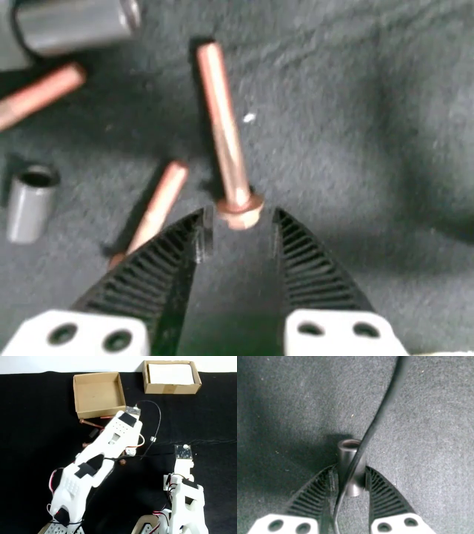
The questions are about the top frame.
which one closer to camera, the surface at x=430, y=114 or the small grey sleeve seen at x=28, y=199? the surface at x=430, y=114
What's the z-distance of the larger grey sleeve seen at x=74, y=22 from the camera in centimeters? 10.8 cm
I want to know how far the surface at x=250, y=182 is from the camera. I need it in centimeters. 14.0 cm
